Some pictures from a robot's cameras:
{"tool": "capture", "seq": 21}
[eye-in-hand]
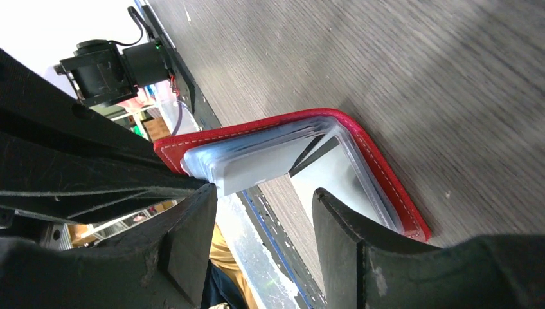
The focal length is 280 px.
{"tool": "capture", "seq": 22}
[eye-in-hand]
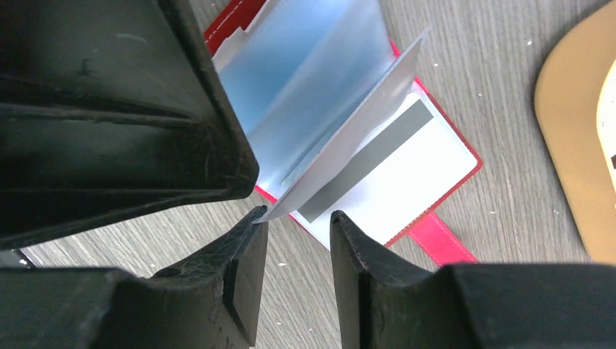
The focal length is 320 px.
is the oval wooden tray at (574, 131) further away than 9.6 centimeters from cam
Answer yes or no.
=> yes
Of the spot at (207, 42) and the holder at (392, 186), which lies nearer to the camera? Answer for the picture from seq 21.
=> the holder at (392, 186)
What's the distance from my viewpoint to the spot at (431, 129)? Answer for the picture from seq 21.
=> about 10.3 centimeters
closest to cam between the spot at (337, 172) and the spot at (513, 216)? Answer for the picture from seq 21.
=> the spot at (513, 216)
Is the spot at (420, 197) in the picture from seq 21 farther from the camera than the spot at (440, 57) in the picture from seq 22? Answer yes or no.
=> no
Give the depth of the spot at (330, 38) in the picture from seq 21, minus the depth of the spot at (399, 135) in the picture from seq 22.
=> -4.8 centimeters
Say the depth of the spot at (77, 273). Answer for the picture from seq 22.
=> about 3.4 centimeters
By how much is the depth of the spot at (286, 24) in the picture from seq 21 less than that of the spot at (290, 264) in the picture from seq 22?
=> 4.6 centimeters
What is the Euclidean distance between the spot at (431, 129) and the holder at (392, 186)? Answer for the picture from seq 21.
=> about 3.3 centimeters
